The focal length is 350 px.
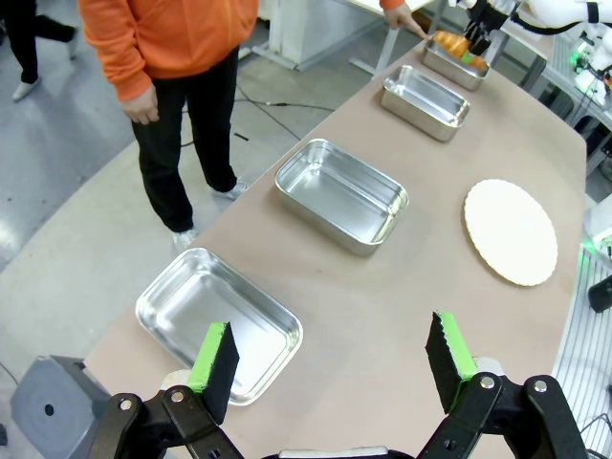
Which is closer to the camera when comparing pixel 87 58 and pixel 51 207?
pixel 51 207

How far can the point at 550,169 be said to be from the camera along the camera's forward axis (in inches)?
26.98

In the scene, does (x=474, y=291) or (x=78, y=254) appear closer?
(x=474, y=291)

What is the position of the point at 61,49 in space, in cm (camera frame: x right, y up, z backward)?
(-204.5, 155.3, -208.1)

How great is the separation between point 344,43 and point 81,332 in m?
2.497

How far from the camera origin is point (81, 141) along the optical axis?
5.471 ft

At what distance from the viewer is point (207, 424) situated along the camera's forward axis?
8.2 cm

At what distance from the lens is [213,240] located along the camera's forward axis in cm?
48.9

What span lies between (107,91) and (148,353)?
2.133 meters

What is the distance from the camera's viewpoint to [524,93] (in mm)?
842

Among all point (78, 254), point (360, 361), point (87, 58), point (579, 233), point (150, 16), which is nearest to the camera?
point (360, 361)

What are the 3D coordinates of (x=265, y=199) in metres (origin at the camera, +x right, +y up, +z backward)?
(-0.063, 0.055, -0.534)

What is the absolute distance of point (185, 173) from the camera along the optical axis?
1627 millimetres

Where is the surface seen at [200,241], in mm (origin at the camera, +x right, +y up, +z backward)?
(-152, -10, -485)

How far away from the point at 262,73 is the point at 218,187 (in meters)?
1.015

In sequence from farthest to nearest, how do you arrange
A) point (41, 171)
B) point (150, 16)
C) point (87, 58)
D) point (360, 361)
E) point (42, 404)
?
point (87, 58) → point (41, 171) → point (42, 404) → point (150, 16) → point (360, 361)

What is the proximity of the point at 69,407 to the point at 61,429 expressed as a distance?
72 millimetres

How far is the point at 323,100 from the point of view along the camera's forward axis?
78.19 inches

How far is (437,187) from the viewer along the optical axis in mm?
598

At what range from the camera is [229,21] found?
2.206 feet

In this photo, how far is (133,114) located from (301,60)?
164.4 centimetres

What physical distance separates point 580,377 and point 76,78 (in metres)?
3.026
